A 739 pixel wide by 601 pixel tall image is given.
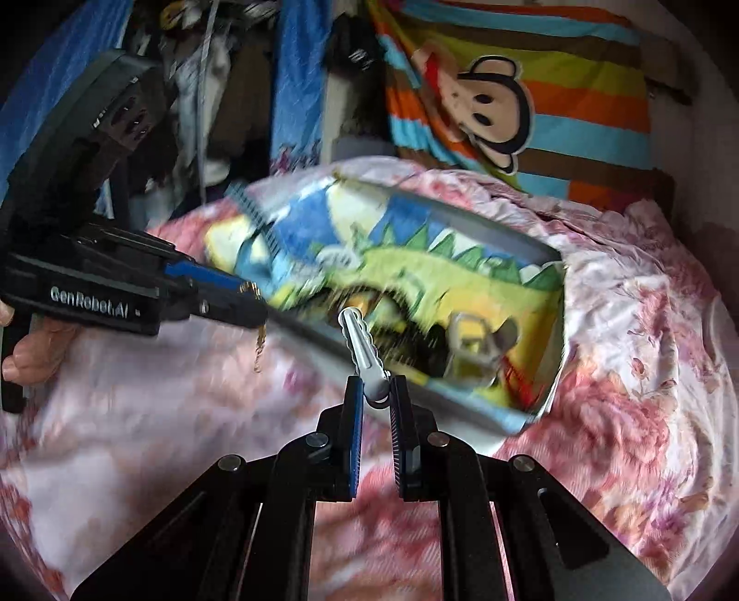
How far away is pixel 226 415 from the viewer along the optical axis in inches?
6.92

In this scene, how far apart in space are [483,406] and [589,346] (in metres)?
0.18

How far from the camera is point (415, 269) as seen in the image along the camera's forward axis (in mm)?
297

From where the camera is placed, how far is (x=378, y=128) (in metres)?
1.17

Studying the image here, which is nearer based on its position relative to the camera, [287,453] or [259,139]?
[287,453]

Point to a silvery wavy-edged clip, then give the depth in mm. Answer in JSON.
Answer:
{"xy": [362, 356], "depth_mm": 135}

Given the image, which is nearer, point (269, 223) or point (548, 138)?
point (269, 223)

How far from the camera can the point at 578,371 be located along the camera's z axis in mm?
208

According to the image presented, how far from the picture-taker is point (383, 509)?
0.13m

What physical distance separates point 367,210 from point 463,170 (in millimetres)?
900

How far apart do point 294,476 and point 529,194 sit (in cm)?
137.9

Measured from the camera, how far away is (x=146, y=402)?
0.16m

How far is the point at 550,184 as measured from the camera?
1131 millimetres

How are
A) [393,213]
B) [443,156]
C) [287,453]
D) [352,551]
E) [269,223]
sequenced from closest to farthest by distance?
1. [287,453]
2. [352,551]
3. [269,223]
4. [393,213]
5. [443,156]

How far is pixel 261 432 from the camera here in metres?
0.17

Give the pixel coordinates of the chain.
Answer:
(259, 346)

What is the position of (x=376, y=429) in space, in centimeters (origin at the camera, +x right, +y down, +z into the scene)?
(0.4, 8.1, 18.6)

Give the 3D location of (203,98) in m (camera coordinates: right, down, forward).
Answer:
(-0.608, -0.774, 0.673)

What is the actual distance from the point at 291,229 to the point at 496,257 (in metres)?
0.26
